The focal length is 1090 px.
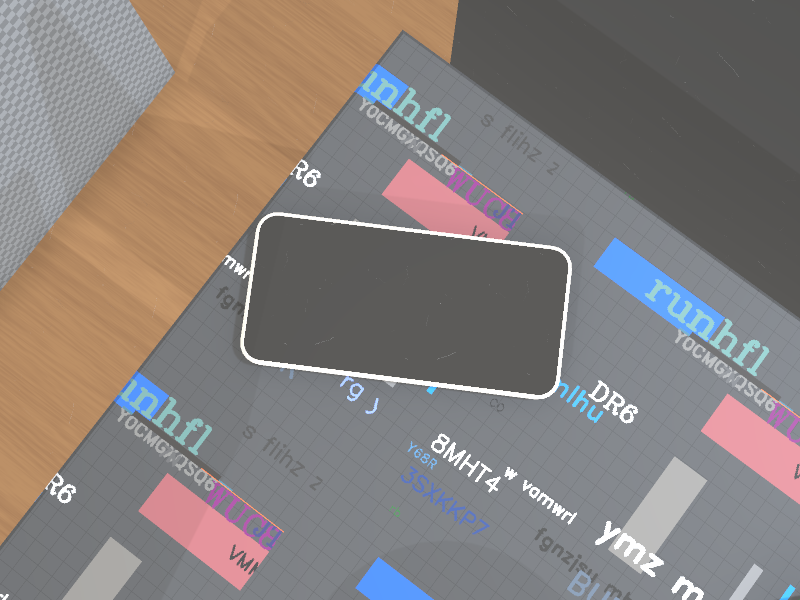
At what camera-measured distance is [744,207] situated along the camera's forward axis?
67.9 centimetres

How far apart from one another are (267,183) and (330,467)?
80.2 centimetres

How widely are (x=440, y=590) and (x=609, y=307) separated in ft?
0.533

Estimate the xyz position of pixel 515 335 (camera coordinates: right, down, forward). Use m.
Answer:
(0.057, 0.017, 0.538)

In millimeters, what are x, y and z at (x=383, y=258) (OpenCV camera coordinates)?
(-8, -21, 542)

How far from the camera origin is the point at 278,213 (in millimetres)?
546

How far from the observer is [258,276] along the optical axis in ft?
1.776

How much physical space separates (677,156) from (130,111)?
78.0cm

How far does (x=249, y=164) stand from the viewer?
1.303 metres

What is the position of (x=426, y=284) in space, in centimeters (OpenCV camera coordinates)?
(1.3, -0.8, 54.1)

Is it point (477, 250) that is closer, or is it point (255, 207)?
point (477, 250)

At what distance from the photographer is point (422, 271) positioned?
0.541m

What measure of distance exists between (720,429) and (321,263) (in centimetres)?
21.4

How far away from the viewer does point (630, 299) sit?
1.798 feet

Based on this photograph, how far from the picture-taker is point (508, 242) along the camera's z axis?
544mm

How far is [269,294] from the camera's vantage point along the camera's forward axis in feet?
1.772

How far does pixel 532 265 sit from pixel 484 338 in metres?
0.044

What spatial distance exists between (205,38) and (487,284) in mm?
883

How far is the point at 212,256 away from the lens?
129.0 centimetres

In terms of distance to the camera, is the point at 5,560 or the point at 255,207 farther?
the point at 255,207
